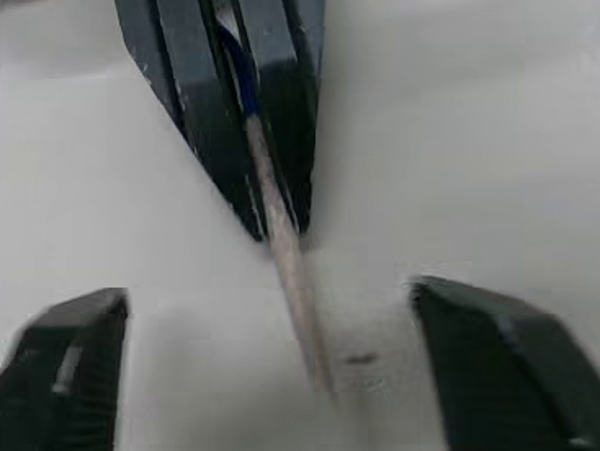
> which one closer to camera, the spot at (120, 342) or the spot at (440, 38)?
spot at (120, 342)
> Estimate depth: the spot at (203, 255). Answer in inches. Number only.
5.1
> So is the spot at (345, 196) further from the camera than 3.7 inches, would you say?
yes
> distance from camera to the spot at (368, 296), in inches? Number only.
5.0
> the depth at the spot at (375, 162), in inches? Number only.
5.3
